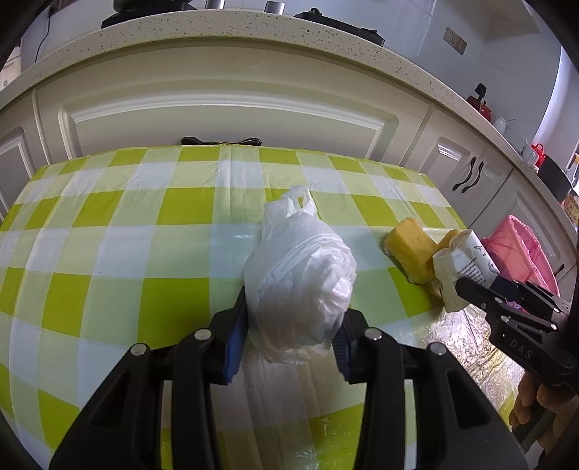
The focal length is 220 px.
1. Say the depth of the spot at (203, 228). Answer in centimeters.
19.6 centimeters.
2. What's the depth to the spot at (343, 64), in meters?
0.246 meters.
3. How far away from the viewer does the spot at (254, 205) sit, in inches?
9.0 inches.
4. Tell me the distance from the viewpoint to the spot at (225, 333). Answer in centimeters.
8.0 centimeters.
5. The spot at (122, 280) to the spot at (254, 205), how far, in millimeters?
149 millimeters.
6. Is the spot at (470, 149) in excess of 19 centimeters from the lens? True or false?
True.
